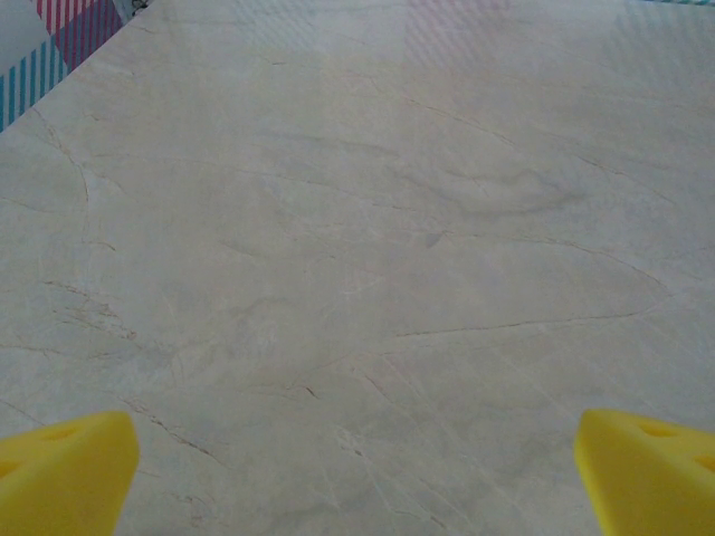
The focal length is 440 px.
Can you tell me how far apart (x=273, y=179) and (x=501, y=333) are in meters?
0.134

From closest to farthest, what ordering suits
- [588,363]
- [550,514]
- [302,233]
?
[550,514] → [588,363] → [302,233]

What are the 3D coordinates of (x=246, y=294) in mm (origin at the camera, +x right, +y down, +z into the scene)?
(-44, 10, 186)

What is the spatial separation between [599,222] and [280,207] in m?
0.153

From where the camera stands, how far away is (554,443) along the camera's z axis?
149 mm

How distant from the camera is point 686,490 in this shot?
65 millimetres

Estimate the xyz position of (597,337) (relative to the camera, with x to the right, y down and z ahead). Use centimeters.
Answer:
(9.7, 2.7, 17.2)

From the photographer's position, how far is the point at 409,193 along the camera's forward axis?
8.65 inches

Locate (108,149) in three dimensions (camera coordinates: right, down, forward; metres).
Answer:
(-0.136, -0.067, 0.243)

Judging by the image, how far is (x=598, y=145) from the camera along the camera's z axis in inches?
9.46

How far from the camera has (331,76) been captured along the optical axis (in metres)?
0.283

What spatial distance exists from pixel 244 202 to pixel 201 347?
0.258 ft

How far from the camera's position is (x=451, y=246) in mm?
200

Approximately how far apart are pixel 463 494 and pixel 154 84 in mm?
289

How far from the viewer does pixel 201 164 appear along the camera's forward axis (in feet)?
0.770

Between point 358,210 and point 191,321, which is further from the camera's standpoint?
point 358,210

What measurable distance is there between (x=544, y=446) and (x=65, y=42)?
17.43 inches

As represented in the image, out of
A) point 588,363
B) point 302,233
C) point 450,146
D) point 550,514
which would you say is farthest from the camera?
point 450,146

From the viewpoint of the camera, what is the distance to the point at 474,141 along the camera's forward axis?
0.244 meters

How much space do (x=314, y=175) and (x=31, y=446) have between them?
17.5cm

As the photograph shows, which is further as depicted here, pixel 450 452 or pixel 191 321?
pixel 191 321

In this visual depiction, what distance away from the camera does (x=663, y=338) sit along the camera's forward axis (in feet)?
0.561
